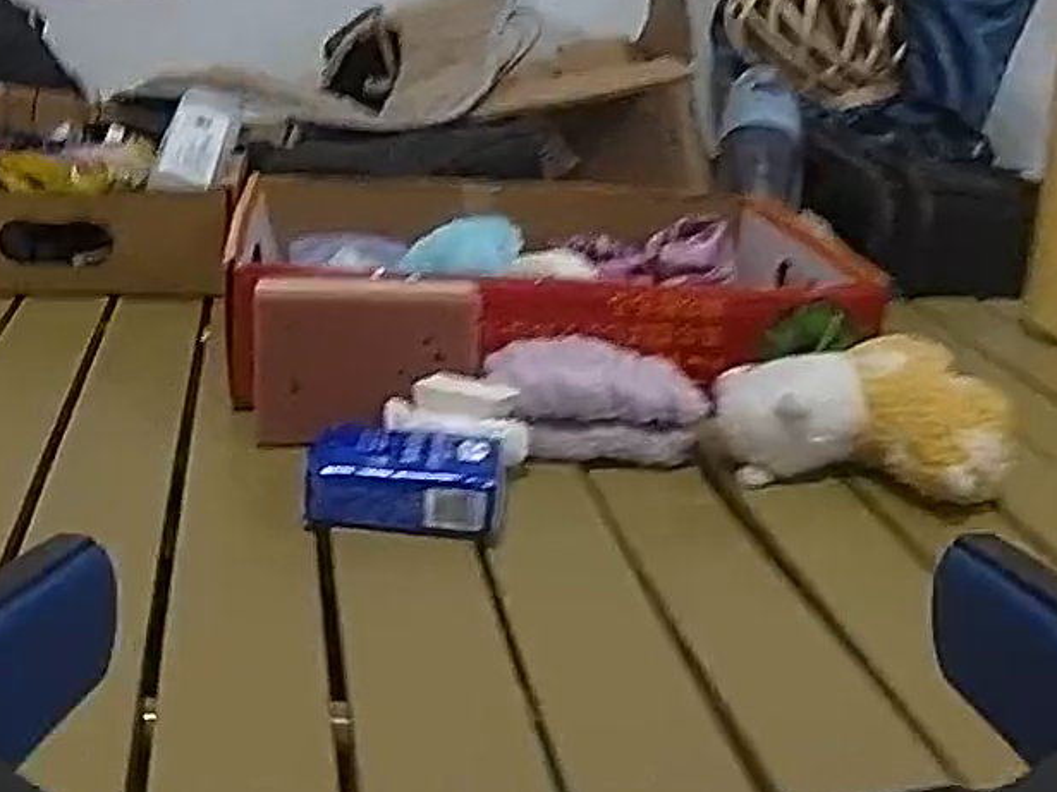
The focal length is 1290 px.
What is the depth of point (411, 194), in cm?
79.7
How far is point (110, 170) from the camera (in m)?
0.74
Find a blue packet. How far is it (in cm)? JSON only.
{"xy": [406, 480], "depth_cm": 47.3}
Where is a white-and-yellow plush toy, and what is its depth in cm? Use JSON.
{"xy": [863, 423], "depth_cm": 54.3}
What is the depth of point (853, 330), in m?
0.62
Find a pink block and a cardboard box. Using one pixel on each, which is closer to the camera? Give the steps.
Pink block: pixel (361, 341), depth ~ 54.6 cm
Cardboard box: pixel (54, 241), depth ~ 72.8 cm
Compare the depths: 54.6 < 72.8
Closer to the camera: pink block
